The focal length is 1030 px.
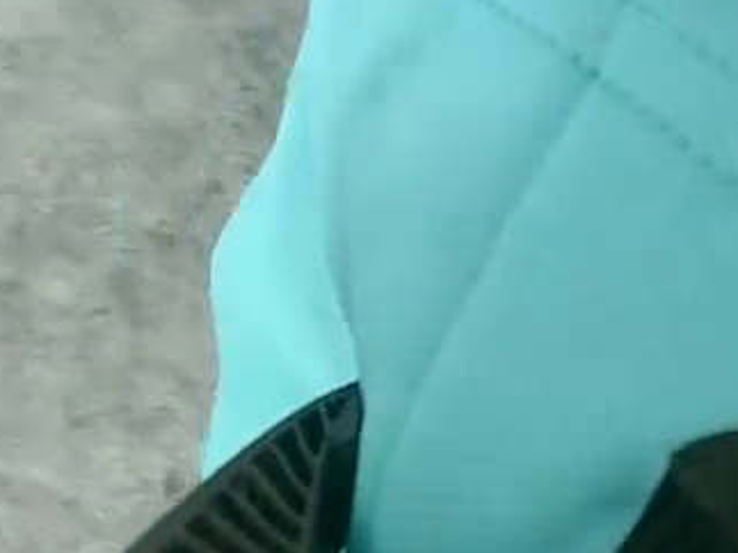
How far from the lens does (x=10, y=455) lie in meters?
0.289

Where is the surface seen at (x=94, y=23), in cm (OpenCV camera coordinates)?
(-6.8, -6.3, 26.7)

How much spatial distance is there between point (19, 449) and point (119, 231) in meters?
0.065

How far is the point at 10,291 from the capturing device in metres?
0.281

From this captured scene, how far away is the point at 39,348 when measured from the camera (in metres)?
0.282

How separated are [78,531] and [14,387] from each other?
0.042 meters

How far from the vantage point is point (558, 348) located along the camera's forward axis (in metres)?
0.101

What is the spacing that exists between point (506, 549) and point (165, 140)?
186 millimetres

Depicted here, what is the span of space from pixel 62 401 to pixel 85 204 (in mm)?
52

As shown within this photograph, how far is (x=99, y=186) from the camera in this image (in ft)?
0.894

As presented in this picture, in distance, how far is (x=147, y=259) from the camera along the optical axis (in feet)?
0.895

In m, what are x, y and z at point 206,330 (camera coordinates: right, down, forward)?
(-0.041, 0.014, 0.272)

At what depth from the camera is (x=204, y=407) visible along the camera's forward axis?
27.6 centimetres

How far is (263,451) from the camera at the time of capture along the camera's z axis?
0.381ft
